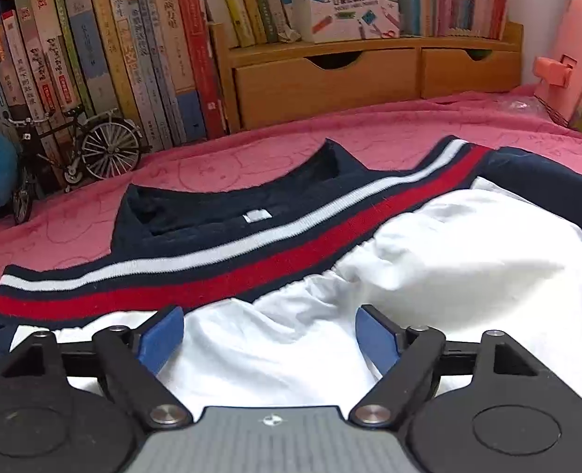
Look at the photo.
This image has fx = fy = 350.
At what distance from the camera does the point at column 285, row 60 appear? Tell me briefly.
From the viewpoint of this photo, the point at column 285, row 60 is 328mm away.
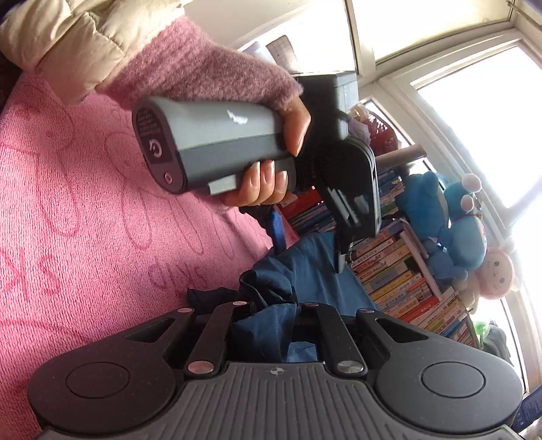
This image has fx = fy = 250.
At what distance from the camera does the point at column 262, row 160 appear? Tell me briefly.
From the viewpoint of this photo, the point at column 262, row 160 is 138mm away.
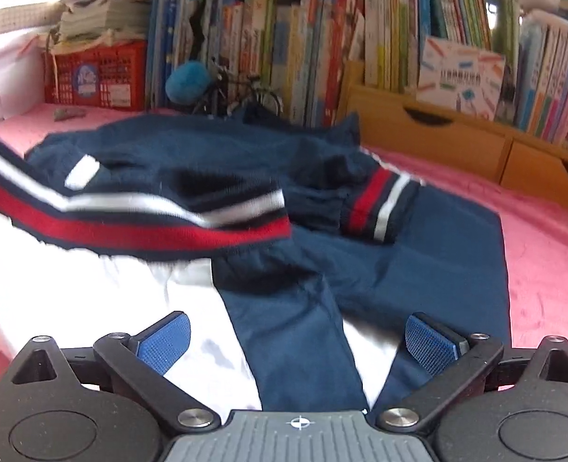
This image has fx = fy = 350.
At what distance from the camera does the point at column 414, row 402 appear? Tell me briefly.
From the viewpoint of this photo, the point at column 414, row 402 is 61mm away.
